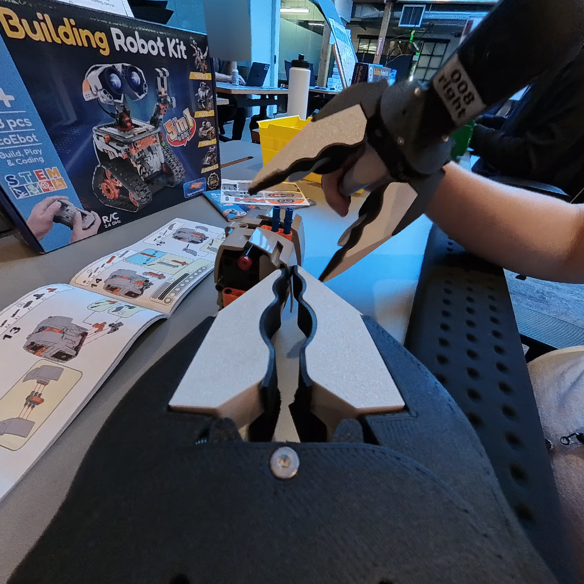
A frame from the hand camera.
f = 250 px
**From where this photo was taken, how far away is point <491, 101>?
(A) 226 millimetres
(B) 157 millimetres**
B

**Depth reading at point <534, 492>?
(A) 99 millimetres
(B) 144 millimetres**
B

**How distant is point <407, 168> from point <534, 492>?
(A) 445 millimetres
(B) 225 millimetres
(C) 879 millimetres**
B

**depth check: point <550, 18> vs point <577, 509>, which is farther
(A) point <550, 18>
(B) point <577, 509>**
B

